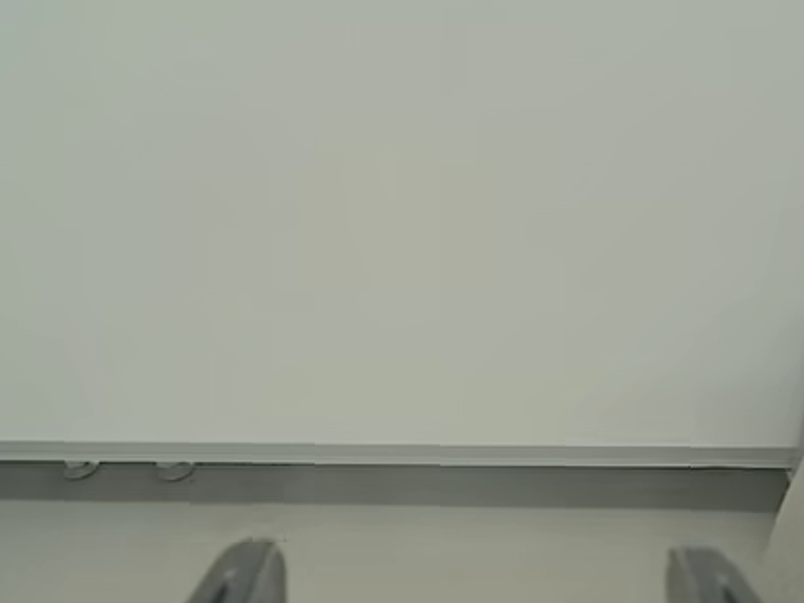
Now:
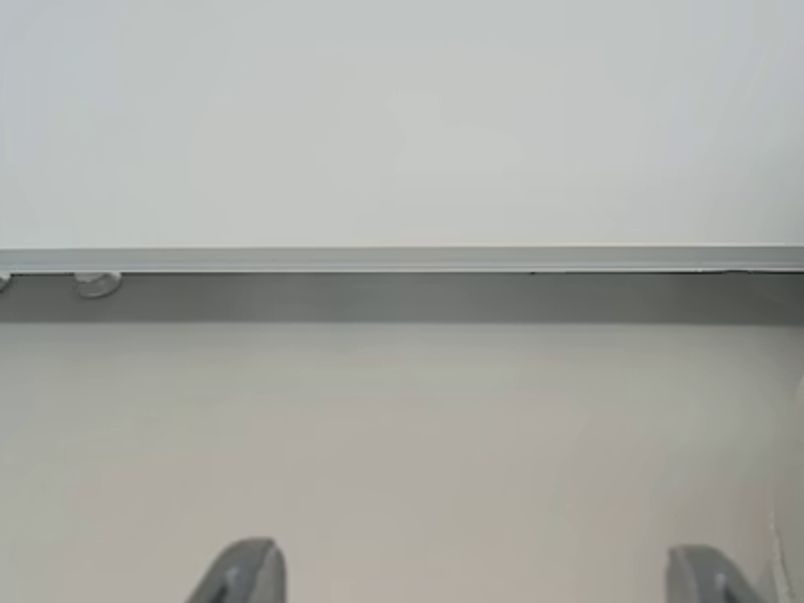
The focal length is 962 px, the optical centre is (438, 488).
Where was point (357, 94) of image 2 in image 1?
[405, 327]
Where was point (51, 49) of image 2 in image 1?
[163, 290]
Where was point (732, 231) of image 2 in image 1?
[713, 436]
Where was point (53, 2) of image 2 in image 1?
[169, 256]
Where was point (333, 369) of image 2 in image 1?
[376, 545]
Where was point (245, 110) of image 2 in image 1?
[314, 338]
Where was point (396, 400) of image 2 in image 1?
[430, 573]
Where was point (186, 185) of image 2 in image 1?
[261, 393]
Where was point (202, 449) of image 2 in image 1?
out of view
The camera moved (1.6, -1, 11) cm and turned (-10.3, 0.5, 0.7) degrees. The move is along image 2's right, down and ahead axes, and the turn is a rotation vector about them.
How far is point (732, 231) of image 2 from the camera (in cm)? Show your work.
Same point in image 1: (713, 436)
Lens distortion: small
With the camera's turn undone = (713, 436) rotated by (10.3, -0.5, -0.7) degrees = (709, 256)
Disparity in y = 256 − 231 = 25 px
Pixels from centre = 256 − 488 = -232 px
Depth = (focal length × move down − pixels from centre × move ahead) ÷ disparity = (962 × (-1) − (-232) × 11) ÷ 25 = (-962 − (-2552)) ÷ 25 = 1590 ÷ 25 = 63.6 cm
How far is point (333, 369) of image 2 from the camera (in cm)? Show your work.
Same point in image 1: (376, 545)
Lens distortion: small
With the camera's turn undone = (376, 545) rotated by (10.3, -0.5, -0.7) degrees = (367, 372)
Disparity in x = 367 − 333 = 34 px
Pixels from centre = 367 − 438 = -71 px
Depth = (focal length × move right − pixels from centre × move ahead) ÷ disparity = (962 × 1.6 − (-71) × 11) ÷ 34 = (1539.2 − (-781)) ÷ 34 = 2320.2 ÷ 34 = 68.2 cm
